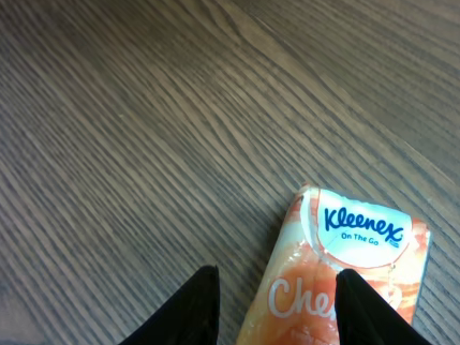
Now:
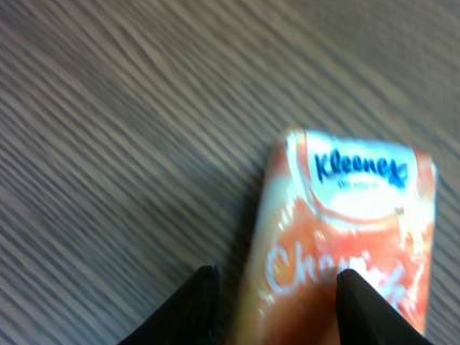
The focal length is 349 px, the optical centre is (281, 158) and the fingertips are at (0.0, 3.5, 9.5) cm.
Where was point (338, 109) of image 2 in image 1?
[391, 192]
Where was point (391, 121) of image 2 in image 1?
[441, 205]
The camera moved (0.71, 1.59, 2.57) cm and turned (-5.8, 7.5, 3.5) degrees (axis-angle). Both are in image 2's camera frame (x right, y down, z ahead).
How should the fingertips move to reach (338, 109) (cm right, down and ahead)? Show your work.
In image 1: (391, 192)
Lens distortion: small
Corrected for the turn = (391, 192) rotated by (5.8, -7.5, -3.5) degrees = (343, 151)
Shift in y = 151 - 109 = 42 px
Pixels from centre = 151 - 158 = -7 px
Depth = (focal length * move down - pixels from centre * move ahead) / shift = (349 * 1.59 - (-7) * 2.57) / 42 = (554.91 - (-17.99)) / 42 = 572.9 / 42 = 13.6 cm
Right of the camera = (x - centre x) * depth / focal length = (338 - 281) * 13.6 / 349 = 2.2 cm
Down from the camera = (y - centre y) * depth / focal length = (109 - 158) * 13.6 / 349 = -1.9 cm
Offset = (right, down, depth) - fingertips = (2.2, -1.9, 13.6) - (0.0, 3.5, 9.5) = (2.2, -5.4, 4.1) cm
Between the fingers? no
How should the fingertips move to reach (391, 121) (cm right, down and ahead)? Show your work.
In image 1: (441, 205)
Lens distortion: small
Corrected for the turn = (441, 205) rotated by (5.8, -7.5, -3.5) degrees = (389, 160)
Shift in y = 160 - 121 = 39 px
Pixels from centre = 160 - 158 = 2 px
Depth = (focal length * move down - pixels from centre * move ahead) / shift = (349 * 1.59 - 2 * 2.57) / 39 = (554.91 - 5.14) / 39 = 549.77 / 39 = 14.1 cm
Right of the camera = (x - centre x) * depth / focal length = (391 - 281) * 14.1 / 349 = 4.4 cm
Down from the camera = (y - centre y) * depth / focal length = (121 - 158) * 14.1 / 349 = -1.5 cm
Offset = (right, down, depth) - fingertips = (4.4, -1.5, 14.1) - (0.0, 3.5, 9.5) = (4.4, -5.0, 4.6) cm
Between the fingers? no
